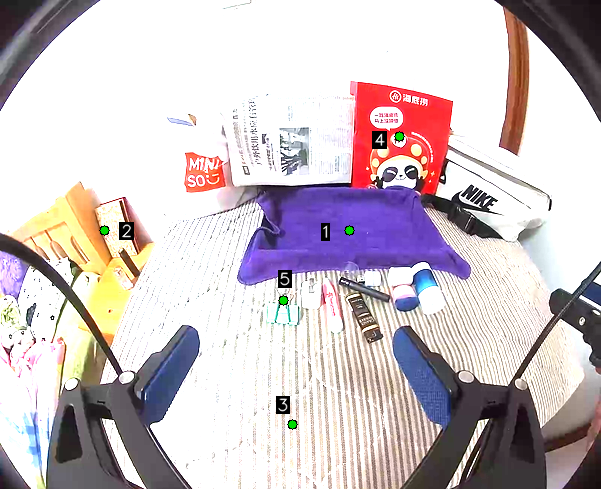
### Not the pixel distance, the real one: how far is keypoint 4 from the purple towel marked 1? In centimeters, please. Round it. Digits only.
24

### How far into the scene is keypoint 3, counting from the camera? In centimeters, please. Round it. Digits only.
20

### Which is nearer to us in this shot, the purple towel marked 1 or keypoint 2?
purple towel marked 1

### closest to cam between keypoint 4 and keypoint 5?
keypoint 5

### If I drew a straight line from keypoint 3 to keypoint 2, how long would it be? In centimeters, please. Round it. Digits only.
87

